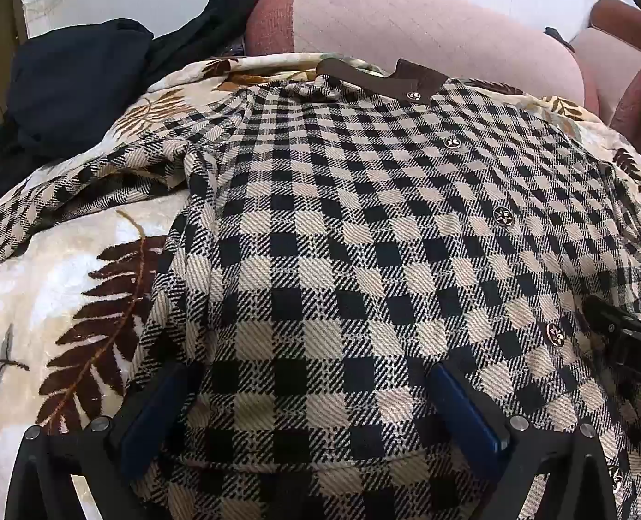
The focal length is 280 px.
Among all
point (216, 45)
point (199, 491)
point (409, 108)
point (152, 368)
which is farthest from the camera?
point (216, 45)

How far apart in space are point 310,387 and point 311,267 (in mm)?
49

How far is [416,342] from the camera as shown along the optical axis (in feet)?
0.351

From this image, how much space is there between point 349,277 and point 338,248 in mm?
16

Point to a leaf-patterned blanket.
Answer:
[36, 303]

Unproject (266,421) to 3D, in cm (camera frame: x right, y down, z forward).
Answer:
(-1.9, 5.6, 8.7)

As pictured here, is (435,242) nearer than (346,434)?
No

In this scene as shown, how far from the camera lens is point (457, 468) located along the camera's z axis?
72 mm

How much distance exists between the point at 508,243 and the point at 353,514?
0.494 feet

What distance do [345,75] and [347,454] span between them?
33.8cm

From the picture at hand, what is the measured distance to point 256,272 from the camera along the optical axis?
0.115 metres

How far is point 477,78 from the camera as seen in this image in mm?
385

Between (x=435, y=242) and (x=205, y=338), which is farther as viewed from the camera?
(x=435, y=242)

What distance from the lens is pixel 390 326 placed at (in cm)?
11.0

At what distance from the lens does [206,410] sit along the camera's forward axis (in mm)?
90

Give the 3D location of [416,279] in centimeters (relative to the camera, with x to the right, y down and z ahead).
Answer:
(4.4, 0.8, 12.4)

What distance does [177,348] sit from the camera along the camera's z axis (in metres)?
0.102

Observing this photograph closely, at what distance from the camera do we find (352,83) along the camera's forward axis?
10.42 inches
